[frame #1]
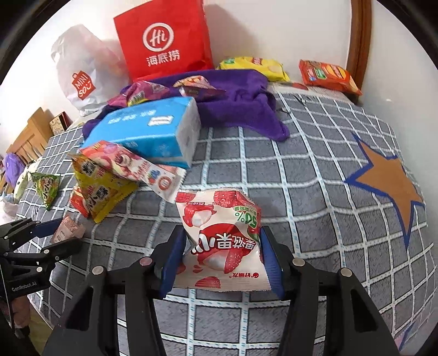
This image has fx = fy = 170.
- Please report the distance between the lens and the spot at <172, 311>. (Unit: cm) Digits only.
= 10.6
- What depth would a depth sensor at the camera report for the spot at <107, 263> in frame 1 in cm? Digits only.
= 12.5
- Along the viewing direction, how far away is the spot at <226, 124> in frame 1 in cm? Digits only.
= 23.2
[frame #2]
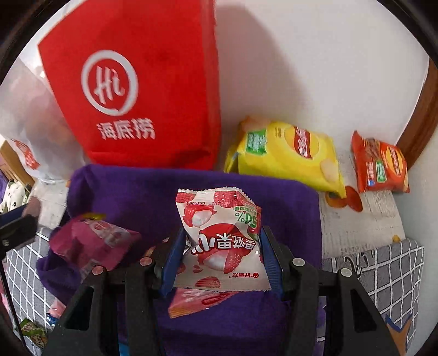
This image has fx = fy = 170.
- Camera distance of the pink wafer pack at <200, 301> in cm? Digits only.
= 11.5
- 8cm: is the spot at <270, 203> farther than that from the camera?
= yes
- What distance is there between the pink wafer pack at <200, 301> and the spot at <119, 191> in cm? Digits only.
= 18.6
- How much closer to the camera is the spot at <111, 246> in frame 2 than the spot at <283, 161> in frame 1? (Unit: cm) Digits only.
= 4.6
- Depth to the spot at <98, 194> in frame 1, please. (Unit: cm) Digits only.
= 15.0
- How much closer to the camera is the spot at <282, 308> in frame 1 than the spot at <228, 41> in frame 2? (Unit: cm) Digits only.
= 7.5
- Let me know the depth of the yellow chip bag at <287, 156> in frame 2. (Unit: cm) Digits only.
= 21.3
